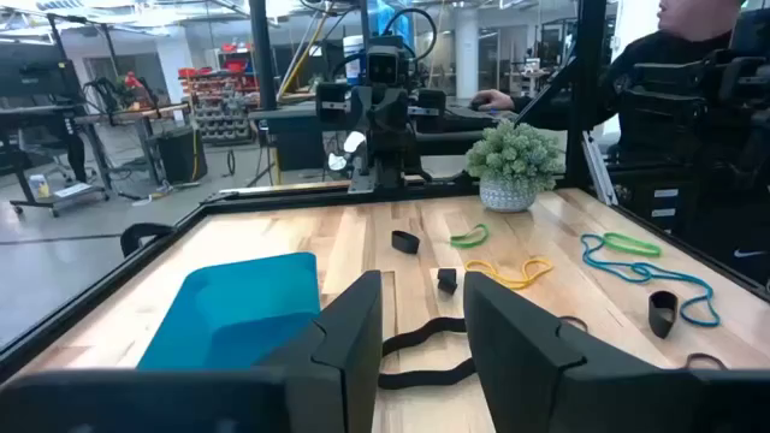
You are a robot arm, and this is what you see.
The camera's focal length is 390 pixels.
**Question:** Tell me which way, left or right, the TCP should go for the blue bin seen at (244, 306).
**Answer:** Left.

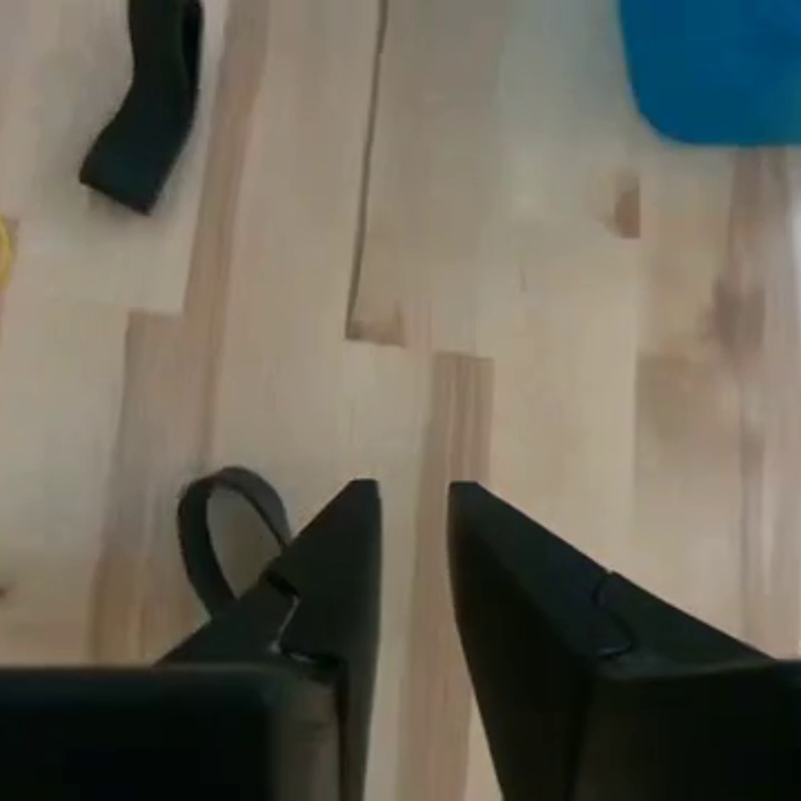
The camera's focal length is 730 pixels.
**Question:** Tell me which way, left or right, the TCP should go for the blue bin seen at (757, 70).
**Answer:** Right.

